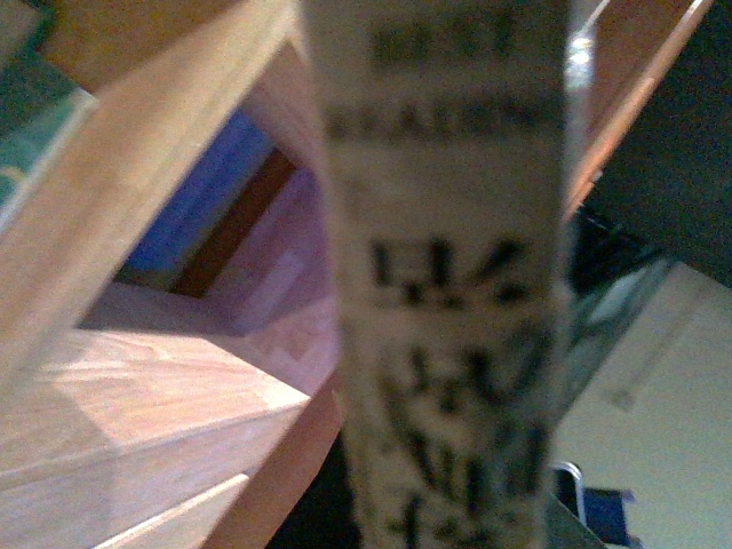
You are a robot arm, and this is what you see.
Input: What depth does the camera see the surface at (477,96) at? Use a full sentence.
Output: The distance from the camera to the surface at (477,96) is 0.057 m.
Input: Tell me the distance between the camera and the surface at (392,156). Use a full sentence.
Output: The image puts the surface at (392,156) at a depth of 0.061 m.
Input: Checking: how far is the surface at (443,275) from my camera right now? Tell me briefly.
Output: The surface at (443,275) is at a depth of 0.064 m.
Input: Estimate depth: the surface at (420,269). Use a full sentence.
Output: Measured from the camera, the surface at (420,269) is 0.064 m away.
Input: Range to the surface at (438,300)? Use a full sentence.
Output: In this image, the depth of the surface at (438,300) is roughly 0.064 m.
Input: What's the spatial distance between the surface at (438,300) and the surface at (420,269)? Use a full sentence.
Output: The actual distance between the surface at (438,300) and the surface at (420,269) is close to 0.005 m.
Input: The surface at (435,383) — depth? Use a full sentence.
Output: From the lens, the surface at (435,383) is about 0.068 m away.
